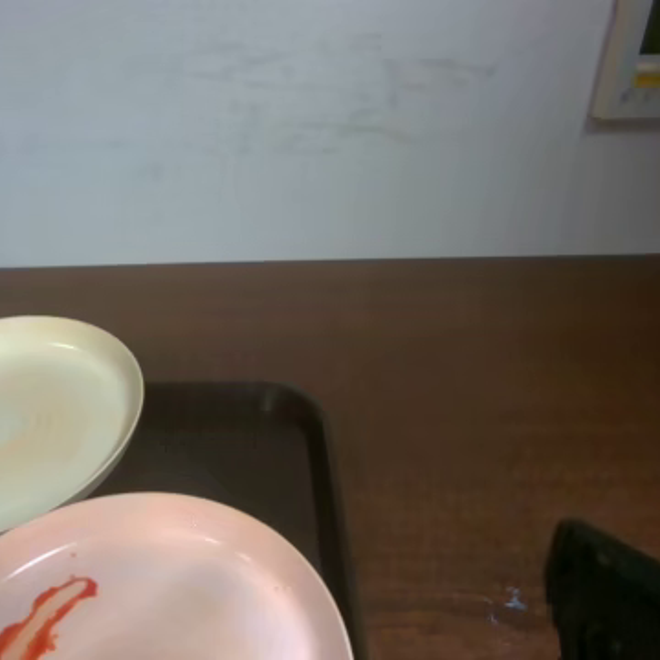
Prompt: Is the brown tray @ column 230, row 446 found on the right side of the jaws from the camera's view? (yes/no)
Response: no

Prompt: By how much should the gripper move forward to bring its tips level with the brown tray @ column 230, row 446? Use a full sentence.
Response: The approach-axis offset between the TCP and the brown tray @ column 230, row 446 is 23.5 cm.

